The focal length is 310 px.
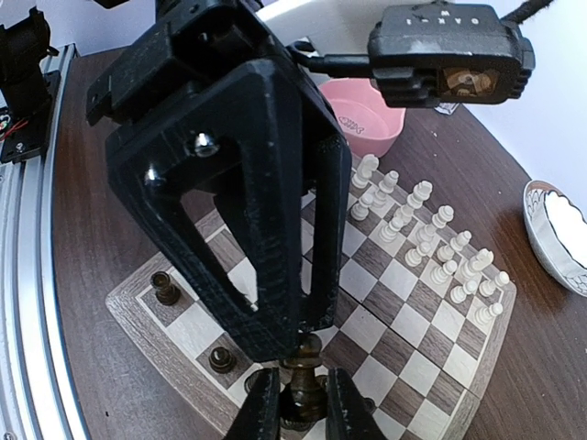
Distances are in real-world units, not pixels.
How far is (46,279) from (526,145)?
740 millimetres

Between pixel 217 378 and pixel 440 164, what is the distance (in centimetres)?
38.9

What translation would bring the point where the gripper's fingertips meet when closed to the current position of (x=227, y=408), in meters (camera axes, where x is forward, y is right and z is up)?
(0.085, -0.049, -0.072)

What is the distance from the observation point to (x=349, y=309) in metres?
0.23

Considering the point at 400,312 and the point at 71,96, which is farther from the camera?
the point at 71,96

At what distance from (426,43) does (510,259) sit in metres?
0.37

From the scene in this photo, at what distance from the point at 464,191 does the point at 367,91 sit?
0.645ft

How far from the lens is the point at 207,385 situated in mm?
183

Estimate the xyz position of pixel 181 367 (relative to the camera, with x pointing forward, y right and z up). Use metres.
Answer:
(0.185, -0.080, -0.102)

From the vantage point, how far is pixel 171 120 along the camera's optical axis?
79 millimetres

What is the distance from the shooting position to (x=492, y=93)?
0.296 ft

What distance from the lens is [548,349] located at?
27.2 cm

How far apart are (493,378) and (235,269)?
27.6cm

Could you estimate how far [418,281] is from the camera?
26.3 centimetres

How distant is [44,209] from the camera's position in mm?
245

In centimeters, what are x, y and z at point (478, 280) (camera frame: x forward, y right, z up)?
(27.7, 18.4, -6.4)

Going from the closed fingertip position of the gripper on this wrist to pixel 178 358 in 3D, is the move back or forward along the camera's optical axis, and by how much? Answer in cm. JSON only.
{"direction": "forward", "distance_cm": 9.6}

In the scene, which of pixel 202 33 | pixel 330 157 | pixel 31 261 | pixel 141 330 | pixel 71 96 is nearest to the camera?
pixel 202 33

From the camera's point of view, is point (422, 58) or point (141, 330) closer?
point (422, 58)

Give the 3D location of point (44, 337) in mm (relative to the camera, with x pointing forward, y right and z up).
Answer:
(184, -209, -99)

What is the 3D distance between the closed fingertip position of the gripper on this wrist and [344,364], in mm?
133

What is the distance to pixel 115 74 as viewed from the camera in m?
0.08

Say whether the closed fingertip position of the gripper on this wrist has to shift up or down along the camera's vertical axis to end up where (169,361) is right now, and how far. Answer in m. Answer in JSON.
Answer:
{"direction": "down", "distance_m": 0.044}

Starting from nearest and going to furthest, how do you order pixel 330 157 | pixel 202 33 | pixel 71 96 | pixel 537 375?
pixel 202 33 → pixel 330 157 → pixel 537 375 → pixel 71 96

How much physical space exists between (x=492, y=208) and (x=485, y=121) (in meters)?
0.26

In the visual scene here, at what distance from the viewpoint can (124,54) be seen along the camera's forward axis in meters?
0.08

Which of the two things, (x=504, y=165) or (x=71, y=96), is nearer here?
(x=71, y=96)
